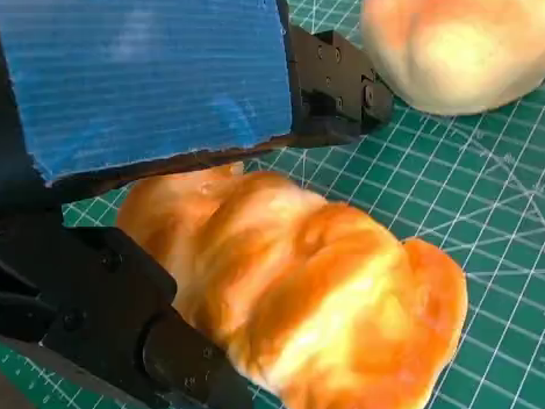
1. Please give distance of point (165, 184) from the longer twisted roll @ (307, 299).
About 5.9cm.
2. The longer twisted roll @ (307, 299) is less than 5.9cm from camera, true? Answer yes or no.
No.
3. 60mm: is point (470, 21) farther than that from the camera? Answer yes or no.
Yes.
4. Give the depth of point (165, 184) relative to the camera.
About 14.7cm.
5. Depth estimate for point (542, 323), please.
About 13.4cm.
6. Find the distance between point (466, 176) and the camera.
About 16.7cm.
